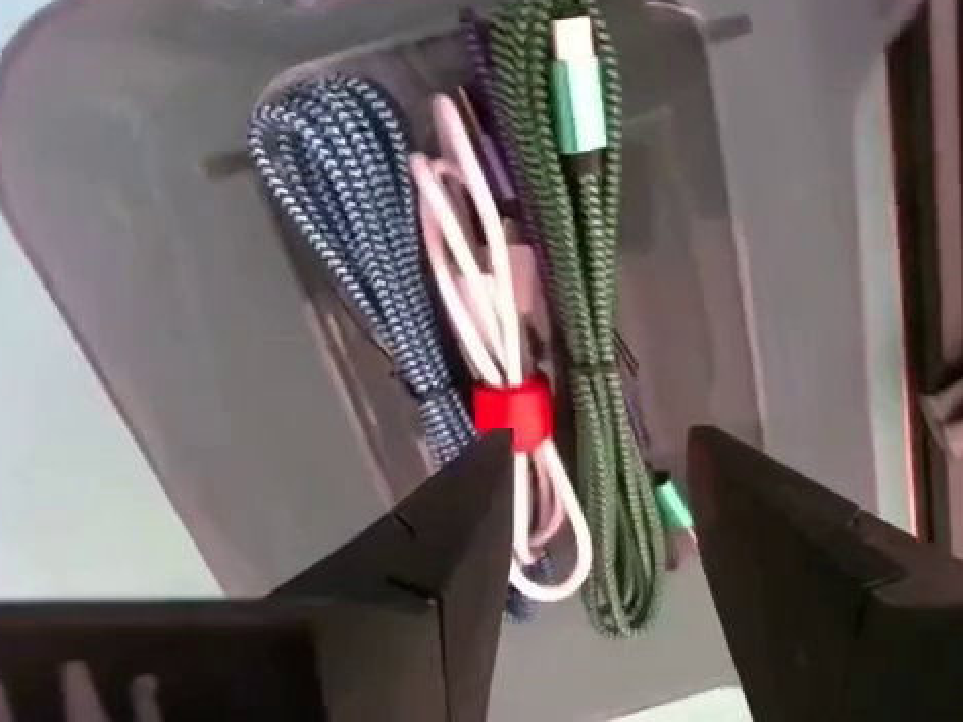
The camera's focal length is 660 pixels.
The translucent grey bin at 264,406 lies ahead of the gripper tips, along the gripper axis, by 3.0in.
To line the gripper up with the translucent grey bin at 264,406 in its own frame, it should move 3.7in left and 1.0in down.
